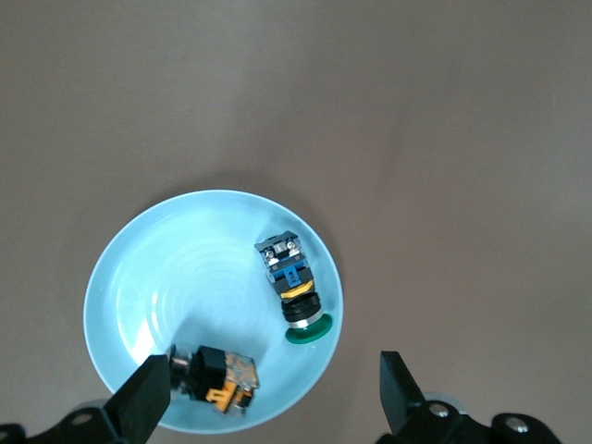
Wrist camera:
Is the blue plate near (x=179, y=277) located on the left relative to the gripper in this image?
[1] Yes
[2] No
1
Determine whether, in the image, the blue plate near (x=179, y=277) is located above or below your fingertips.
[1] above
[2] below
1
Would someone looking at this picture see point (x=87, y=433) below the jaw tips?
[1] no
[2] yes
2
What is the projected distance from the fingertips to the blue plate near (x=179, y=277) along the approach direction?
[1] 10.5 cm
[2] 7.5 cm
1
